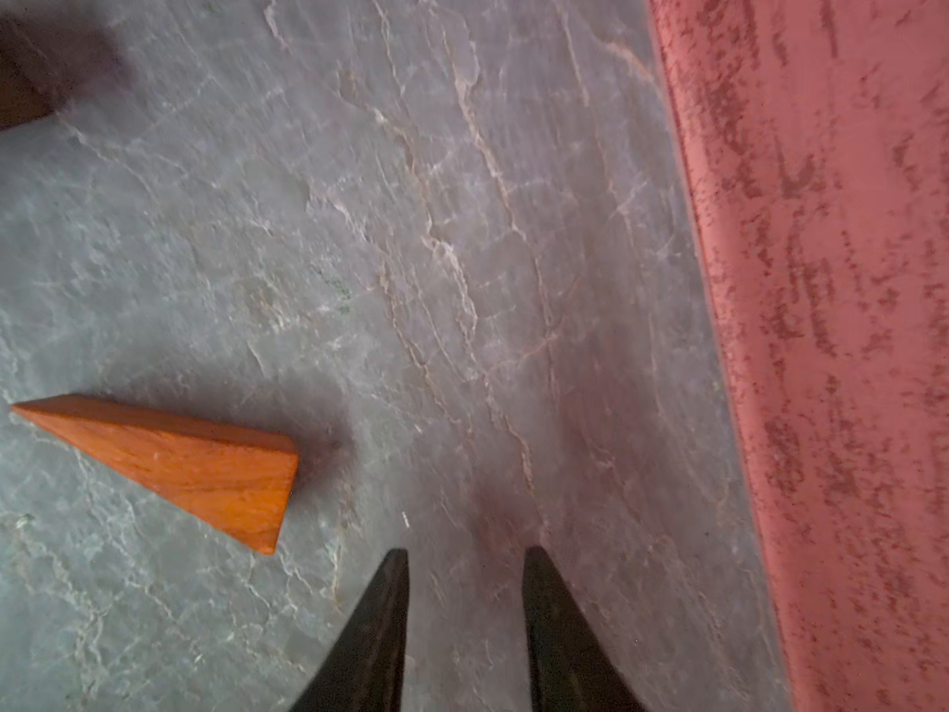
Prompt: What do the fingertips have to move, sideways, up/down and forward/back, to reach the orange wedge near 174,469? Reply in plain English.
Response: It needs 2.7 in left, 0.8 in up and 0.4 in forward.

